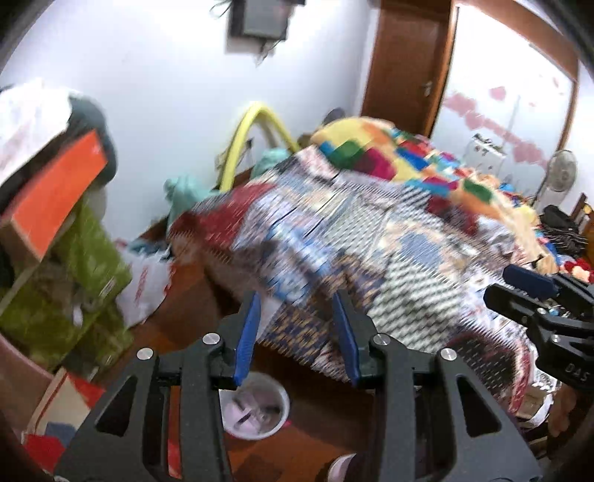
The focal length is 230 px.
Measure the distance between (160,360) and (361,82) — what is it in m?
3.245

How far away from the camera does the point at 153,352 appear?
0.062 m

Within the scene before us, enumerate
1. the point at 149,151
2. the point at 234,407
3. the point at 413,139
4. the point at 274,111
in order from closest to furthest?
the point at 234,407 → the point at 149,151 → the point at 413,139 → the point at 274,111

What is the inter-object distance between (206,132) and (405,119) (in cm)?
248.0

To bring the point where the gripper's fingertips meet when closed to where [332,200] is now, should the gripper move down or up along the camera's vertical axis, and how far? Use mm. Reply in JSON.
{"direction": "up", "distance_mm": 133}

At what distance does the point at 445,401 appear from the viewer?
1.71 inches

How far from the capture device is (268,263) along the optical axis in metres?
0.426

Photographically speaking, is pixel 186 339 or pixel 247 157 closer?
pixel 186 339

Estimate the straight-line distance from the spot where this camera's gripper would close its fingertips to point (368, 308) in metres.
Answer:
0.309

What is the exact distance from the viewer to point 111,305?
1.939ft

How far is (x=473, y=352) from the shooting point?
1.084ft

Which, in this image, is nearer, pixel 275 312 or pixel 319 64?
pixel 275 312

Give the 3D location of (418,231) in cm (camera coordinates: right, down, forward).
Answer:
(31.9, -2.0, 54.5)

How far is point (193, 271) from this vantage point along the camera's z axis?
36.73 inches

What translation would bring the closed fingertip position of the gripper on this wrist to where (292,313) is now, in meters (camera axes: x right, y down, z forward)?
(-0.010, 0.110, 0.293)

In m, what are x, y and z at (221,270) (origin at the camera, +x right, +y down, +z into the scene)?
(-0.180, 0.075, 0.510)

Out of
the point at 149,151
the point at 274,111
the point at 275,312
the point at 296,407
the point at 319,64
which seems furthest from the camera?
the point at 319,64

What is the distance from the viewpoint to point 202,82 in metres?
0.833

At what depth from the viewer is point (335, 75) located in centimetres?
182.7

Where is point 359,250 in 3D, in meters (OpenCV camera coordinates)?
(0.132, 0.025, 0.474)

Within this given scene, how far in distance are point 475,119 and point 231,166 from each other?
2234mm

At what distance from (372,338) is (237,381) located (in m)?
0.051

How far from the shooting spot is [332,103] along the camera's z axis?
2.070 m

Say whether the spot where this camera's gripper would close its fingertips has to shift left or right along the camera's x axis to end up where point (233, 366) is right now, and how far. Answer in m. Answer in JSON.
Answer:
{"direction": "left", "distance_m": 0.022}

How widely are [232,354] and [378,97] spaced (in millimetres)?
3169

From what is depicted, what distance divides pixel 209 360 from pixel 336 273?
1.231ft

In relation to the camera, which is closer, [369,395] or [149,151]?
[369,395]
